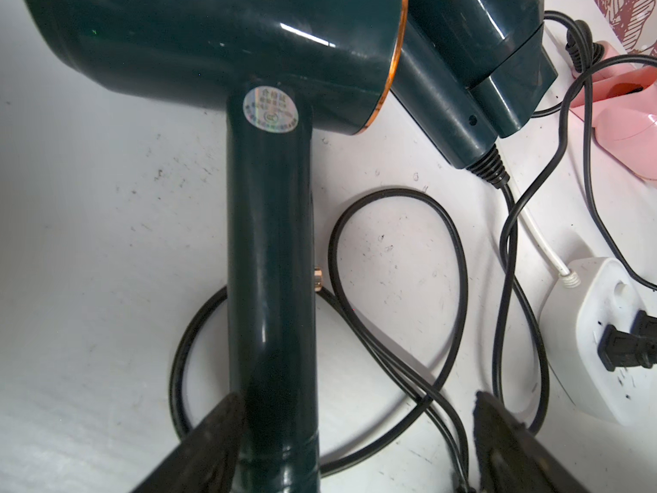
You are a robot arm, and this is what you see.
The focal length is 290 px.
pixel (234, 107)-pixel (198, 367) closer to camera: Pixel (234, 107)
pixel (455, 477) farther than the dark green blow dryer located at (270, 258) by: 6 centimetres
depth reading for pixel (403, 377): 16 centimetres
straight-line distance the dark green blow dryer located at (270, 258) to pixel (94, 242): 7 centimetres
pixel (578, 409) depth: 22 centimetres
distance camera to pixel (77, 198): 12 centimetres
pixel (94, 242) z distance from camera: 12 centimetres
